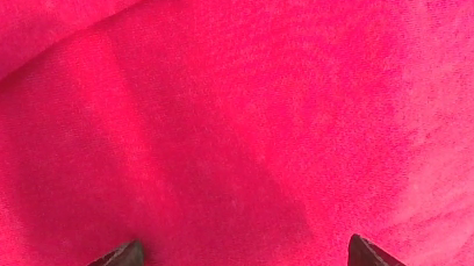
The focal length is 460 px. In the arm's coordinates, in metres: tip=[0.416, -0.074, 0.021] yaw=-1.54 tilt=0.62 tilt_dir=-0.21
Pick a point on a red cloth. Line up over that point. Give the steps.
Red cloth: pixel (237, 92)
Going straight down, the gripper lands at: (239, 240)
Gap right in the picture ≈ 0.001 m
Gap up in the picture ≈ 0.050 m
Picture right, in the arm's axes = (cos(yaw), sin(yaw)) = (cos(-1.54), sin(-1.54)) = (0.031, -1.000)
Picture up, in the arm's axes = (-sin(yaw), cos(yaw)) = (1.000, 0.031)
Move = gap right × picture right + gap up × picture up = 0.001 × (0.031, -1.000) + 0.050 × (1.000, 0.031) = (0.050, 0.001) m
New position = tip + move = (0.416, -0.074) + (0.050, 0.001) = (0.466, -0.073) m
Distance to move = √(0.050² + 0.001²) = 0.050 m
Lined up before the move (within 0.02 m)? 0.050 ≥ 0.02, so no
